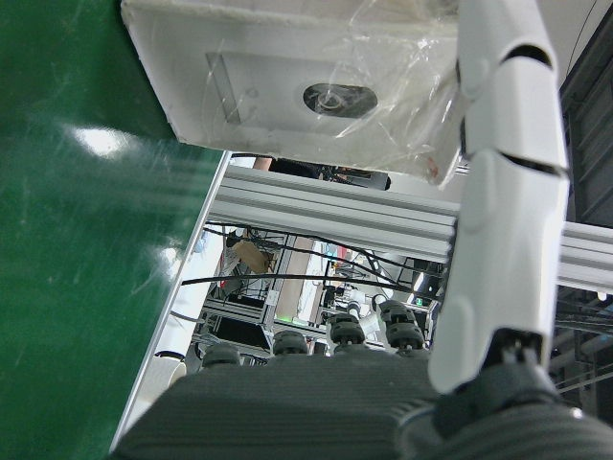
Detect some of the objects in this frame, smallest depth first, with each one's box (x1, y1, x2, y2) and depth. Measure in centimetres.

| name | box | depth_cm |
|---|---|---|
| white box | [122, 0, 461, 184] | 19.9 |
| aluminum profile beam | [210, 167, 613, 293] | 45.7 |

